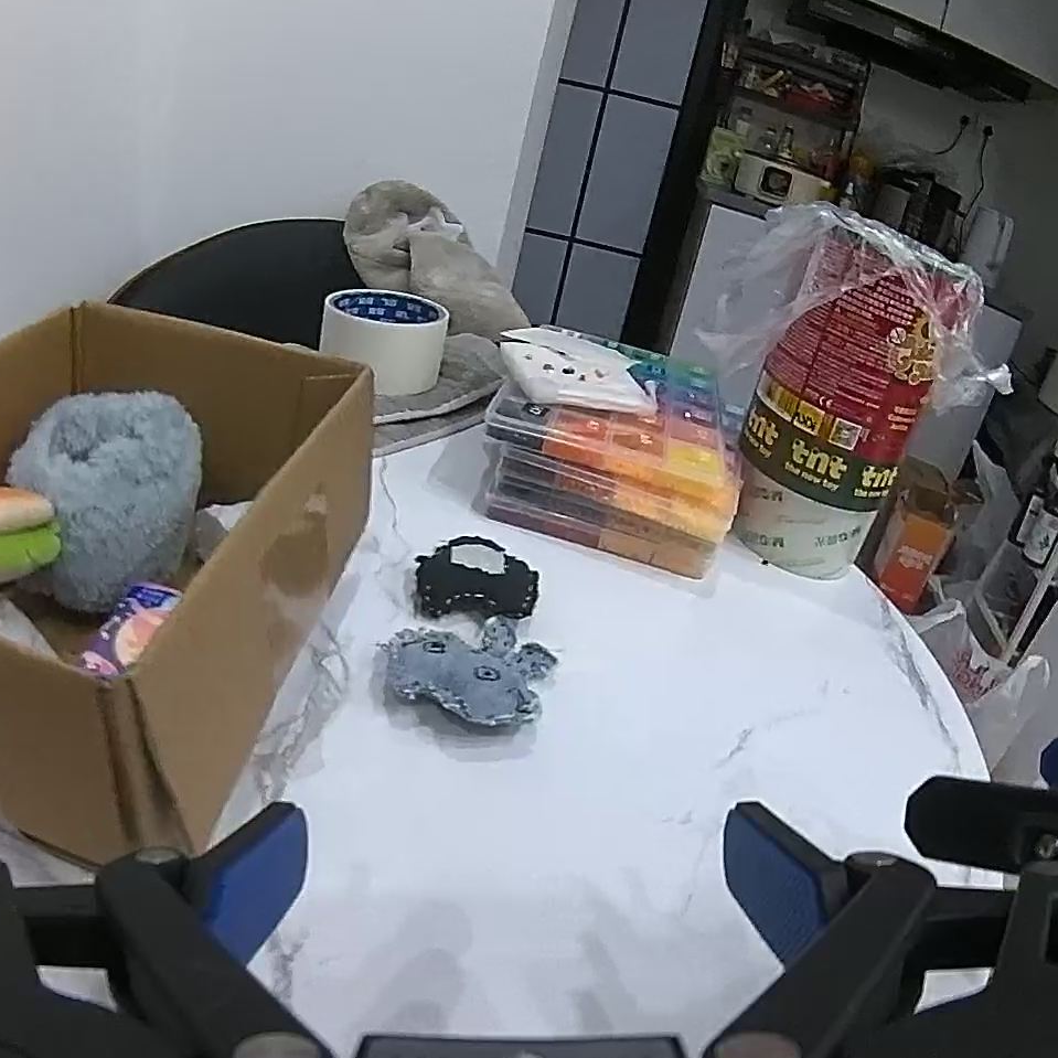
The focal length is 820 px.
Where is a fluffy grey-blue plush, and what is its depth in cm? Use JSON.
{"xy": [111, 480], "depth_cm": 27.3}
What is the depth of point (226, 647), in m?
0.221
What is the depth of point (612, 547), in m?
0.438
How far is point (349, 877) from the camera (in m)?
0.253
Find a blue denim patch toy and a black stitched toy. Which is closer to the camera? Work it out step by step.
Blue denim patch toy: at (467, 673), depth: about 30.9 cm
Black stitched toy: at (476, 581), depth: about 36.6 cm
Comparison: 30.9 < 36.6
Closer: blue denim patch toy
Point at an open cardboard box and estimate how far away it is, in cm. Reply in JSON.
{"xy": [111, 756], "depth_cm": 17.4}
